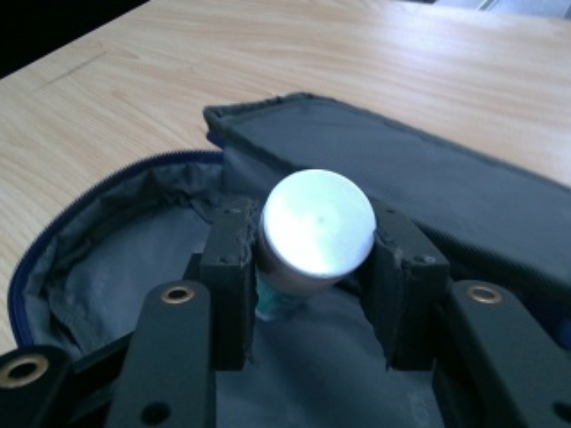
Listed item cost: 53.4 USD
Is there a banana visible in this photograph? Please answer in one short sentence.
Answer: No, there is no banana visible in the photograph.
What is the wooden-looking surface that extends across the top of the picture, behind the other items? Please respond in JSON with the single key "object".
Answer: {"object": "table"}
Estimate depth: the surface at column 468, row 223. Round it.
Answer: 0.14 meters.
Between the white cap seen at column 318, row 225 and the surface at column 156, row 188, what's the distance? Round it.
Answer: 0.14 meters.
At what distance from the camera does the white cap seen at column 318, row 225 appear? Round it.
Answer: 0.09 meters.
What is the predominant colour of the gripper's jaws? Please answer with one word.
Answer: Black
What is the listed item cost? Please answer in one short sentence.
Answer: The listed item cost is 53.4 USD.
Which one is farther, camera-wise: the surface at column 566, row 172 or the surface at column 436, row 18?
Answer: The surface at column 436, row 18.
